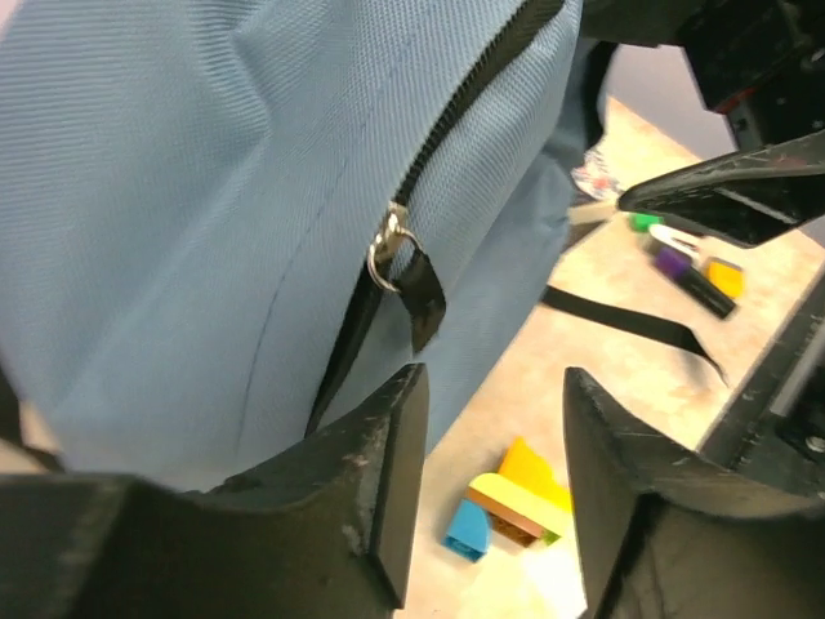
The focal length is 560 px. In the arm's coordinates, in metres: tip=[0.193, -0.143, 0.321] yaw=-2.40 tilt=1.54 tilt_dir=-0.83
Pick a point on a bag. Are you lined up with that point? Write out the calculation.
Bag: pixel (199, 136)
Where the gripper would land, going straight down: (403, 609)
Error right in the image ≈ -0.086 m
Error up in the image ≈ 0.051 m
Image right, in the arm's axes = (cos(yaw), sin(yaw)) = (cos(-2.40), sin(-2.40)) = (-0.737, -0.675)
Image up, in the arm's axes = (-sin(yaw), cos(yaw)) = (0.675, -0.737)
Move = error right · image right + error up · image up = -0.086 · (-0.737, -0.675) + 0.051 · (0.675, -0.737) = (0.098, 0.020) m
New position = tip + move = (0.193, -0.143) + (0.098, 0.020) = (0.291, -0.123) m
Distance to move = √(0.098² + 0.020²) = 0.100 m
Lined up (within 0.02 m)? 0.100 ≥ 0.02, so no
